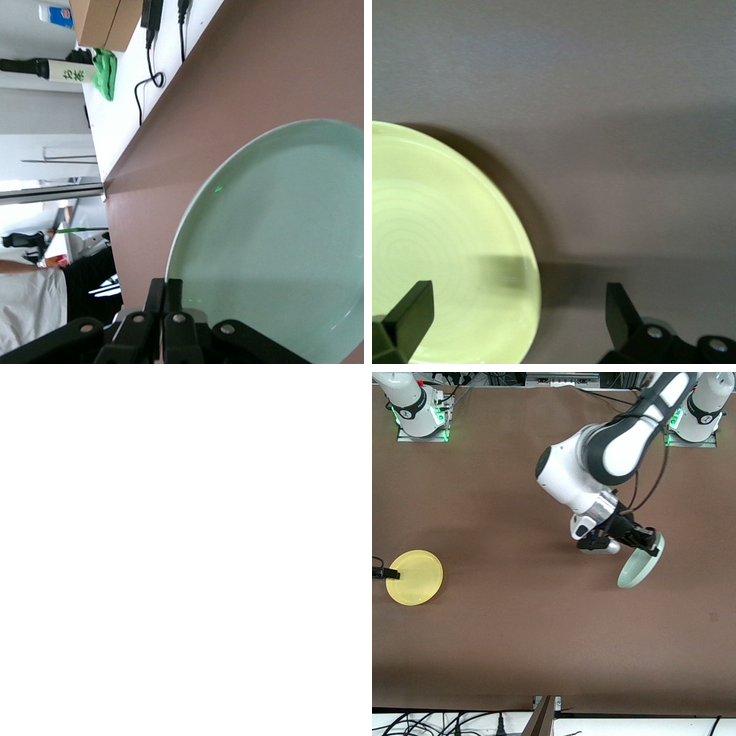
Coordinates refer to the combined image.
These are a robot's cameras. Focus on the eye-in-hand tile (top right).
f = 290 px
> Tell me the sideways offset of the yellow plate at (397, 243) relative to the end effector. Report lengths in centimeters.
left 8.0 cm
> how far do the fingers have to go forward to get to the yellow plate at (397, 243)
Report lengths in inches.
0.9 in
